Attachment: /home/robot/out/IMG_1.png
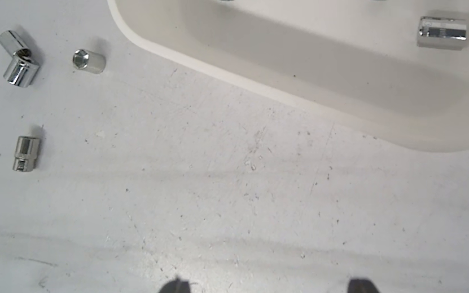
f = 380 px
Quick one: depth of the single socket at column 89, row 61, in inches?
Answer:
Its depth is about 11.9 inches.
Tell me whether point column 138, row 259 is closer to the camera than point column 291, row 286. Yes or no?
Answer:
no
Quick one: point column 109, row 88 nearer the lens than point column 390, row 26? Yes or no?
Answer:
no
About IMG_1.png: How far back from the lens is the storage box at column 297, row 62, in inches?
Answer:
9.9 inches.
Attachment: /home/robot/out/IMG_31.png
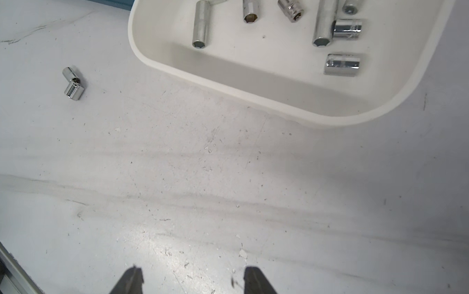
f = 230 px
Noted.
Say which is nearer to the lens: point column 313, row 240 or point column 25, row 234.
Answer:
Point column 313, row 240, I think.
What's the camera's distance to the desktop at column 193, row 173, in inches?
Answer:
The depth is 10.1 inches.
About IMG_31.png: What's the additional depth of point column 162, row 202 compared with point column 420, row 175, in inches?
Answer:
Close to 1.4 inches.
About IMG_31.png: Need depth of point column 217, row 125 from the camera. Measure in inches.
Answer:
It's 10.2 inches away.
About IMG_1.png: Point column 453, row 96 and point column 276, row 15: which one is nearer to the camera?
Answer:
It looks like point column 453, row 96 is nearer.
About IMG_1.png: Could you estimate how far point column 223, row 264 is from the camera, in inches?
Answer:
Maybe 10.7 inches.
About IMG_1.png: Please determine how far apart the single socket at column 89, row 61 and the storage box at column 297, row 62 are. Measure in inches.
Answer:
Around 6.5 inches, point to point.
